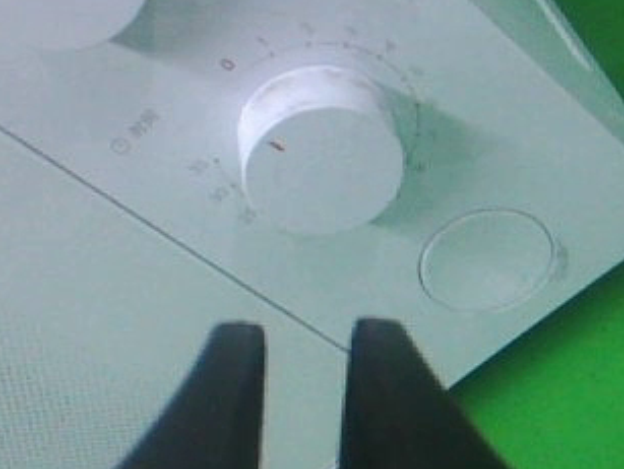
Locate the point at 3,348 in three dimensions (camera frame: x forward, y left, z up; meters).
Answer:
(0.268, 0.080, -0.029)

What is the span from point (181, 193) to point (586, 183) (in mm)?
99

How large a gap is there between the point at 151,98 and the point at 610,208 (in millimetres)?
119

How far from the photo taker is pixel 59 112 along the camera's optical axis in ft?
0.736

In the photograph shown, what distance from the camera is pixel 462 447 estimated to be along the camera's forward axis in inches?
3.62

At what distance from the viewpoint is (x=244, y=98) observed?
227 millimetres

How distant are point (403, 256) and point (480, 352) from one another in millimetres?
43

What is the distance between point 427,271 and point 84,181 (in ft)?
0.294

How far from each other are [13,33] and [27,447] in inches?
5.41

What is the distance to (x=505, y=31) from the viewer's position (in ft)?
0.746

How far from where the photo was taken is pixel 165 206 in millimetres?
244

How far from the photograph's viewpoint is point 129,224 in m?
0.247

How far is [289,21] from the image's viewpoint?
215 mm

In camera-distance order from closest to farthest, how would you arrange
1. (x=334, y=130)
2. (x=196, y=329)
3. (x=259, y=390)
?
(x=259, y=390) → (x=334, y=130) → (x=196, y=329)

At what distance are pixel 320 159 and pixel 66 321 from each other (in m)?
0.087

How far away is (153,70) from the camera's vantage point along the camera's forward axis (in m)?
0.219

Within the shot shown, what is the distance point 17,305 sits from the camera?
0.853ft

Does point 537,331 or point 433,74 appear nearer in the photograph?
point 433,74

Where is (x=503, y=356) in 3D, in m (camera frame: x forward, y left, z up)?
(0.306, -0.056, -0.035)

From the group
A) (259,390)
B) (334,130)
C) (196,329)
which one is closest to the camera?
(259,390)

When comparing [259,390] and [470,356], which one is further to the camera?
[470,356]

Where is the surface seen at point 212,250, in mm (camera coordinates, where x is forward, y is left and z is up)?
(254, 25, -4)

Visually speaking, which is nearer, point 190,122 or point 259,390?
point 259,390
